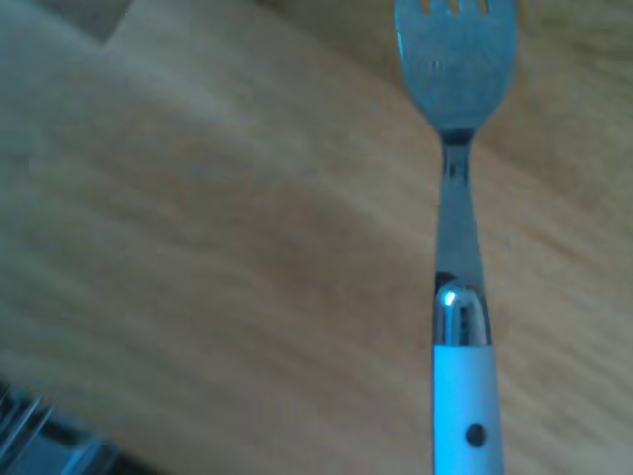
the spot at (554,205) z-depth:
234mm.
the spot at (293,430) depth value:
255mm.
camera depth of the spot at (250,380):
248mm.
